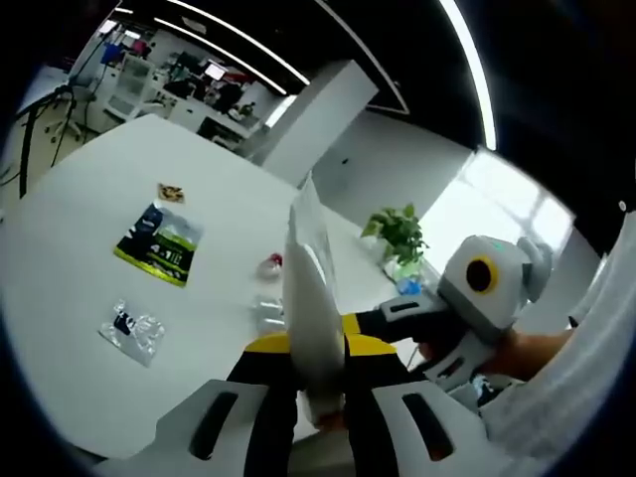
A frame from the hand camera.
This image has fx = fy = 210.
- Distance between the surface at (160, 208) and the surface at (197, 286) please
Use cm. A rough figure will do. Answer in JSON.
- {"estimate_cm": 18}
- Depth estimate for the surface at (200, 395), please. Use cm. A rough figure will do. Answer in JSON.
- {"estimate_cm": 5}
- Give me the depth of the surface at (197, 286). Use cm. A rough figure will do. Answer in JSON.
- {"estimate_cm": 25}
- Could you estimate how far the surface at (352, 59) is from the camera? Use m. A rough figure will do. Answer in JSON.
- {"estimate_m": 2.23}
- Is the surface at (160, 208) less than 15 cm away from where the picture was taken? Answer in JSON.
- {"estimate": false}
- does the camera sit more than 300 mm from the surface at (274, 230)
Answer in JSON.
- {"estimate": true}
